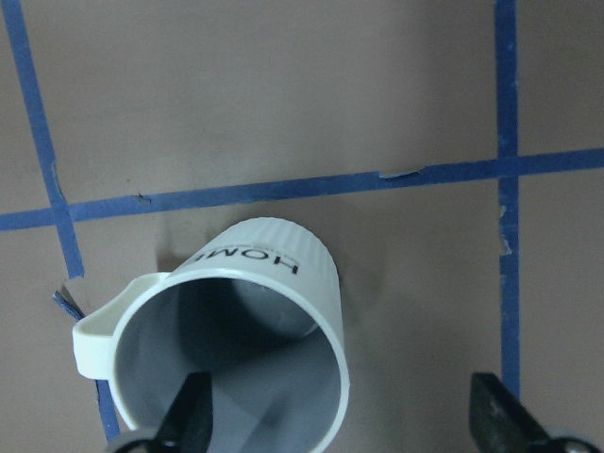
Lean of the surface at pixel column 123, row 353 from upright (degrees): 4 deg
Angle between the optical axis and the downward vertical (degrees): 14 deg
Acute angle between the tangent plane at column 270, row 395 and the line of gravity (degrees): 6 deg
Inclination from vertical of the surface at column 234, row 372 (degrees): 6 deg
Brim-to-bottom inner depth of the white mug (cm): 9.4 centimeters
